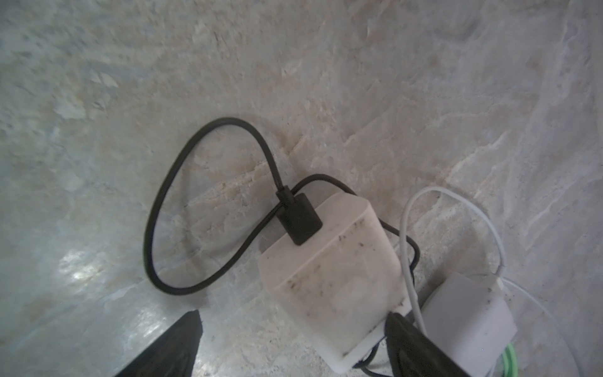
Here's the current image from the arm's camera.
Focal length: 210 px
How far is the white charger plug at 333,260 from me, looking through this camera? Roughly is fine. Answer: The camera is 3 in from the white charger plug at 333,260.
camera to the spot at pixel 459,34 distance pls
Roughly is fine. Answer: About 5 in.
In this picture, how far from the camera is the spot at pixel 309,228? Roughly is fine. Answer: Roughly 4 in from the viewpoint.
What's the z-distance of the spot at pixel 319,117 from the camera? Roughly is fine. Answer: Approximately 4 in.
